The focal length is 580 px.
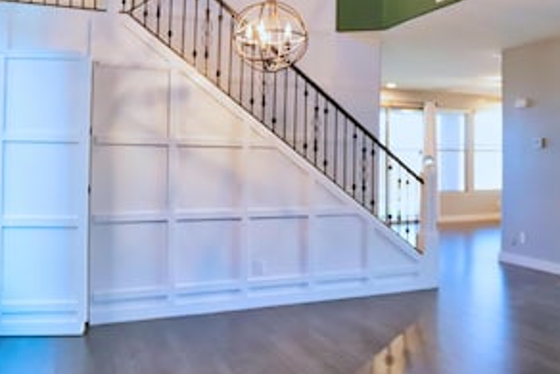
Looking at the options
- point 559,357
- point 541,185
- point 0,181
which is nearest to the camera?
point 559,357

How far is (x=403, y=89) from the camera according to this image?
11568mm

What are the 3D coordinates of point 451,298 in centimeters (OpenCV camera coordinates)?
(168, 108, 546)

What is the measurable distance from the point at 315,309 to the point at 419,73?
5512 mm

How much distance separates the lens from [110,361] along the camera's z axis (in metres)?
4.19

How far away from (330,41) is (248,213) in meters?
2.53

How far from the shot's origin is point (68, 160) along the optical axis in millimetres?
4794

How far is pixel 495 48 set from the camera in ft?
22.9

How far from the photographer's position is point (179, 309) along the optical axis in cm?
528

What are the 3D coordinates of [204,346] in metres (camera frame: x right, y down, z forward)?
(-0.50, 1.13, 4.41)

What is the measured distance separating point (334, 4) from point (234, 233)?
9.94 feet

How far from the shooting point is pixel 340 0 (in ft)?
21.8

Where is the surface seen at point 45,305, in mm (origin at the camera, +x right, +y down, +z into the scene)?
(-1689, 869, 4852)

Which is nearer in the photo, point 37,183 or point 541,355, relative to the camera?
point 541,355

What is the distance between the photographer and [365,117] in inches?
272

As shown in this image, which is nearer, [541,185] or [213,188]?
[213,188]

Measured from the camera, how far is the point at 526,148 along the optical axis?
22.0 ft

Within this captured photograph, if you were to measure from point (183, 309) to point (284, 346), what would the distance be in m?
1.31

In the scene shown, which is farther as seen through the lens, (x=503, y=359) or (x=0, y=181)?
(x=0, y=181)

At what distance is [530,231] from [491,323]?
101 inches

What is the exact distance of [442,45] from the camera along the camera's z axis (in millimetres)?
6935

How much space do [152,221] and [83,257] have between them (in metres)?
0.61

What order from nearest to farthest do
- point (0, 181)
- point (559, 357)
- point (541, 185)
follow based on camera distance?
point (559, 357), point (0, 181), point (541, 185)
